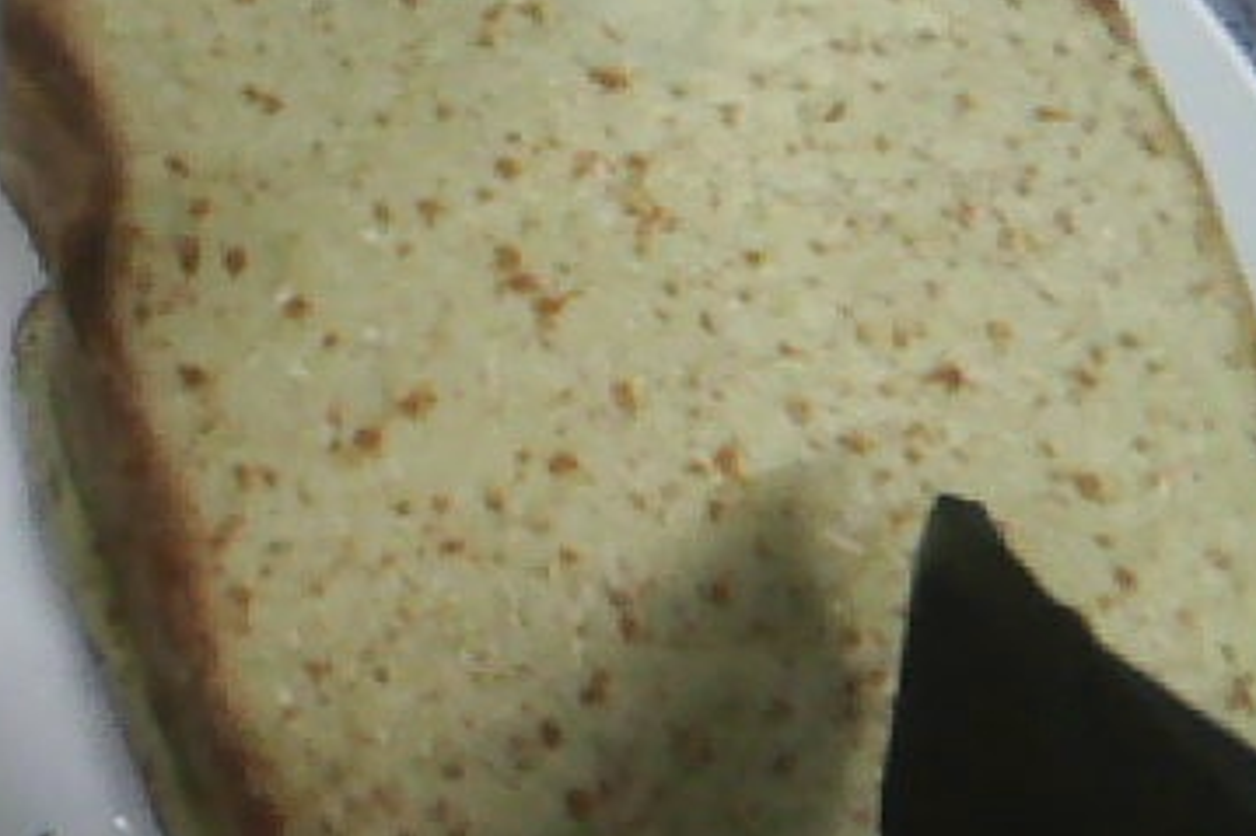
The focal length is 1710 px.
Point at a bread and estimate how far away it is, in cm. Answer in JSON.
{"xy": [586, 166], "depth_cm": 14.3}
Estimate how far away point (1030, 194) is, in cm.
15.8
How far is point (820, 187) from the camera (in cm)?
15.0
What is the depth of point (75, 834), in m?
0.15
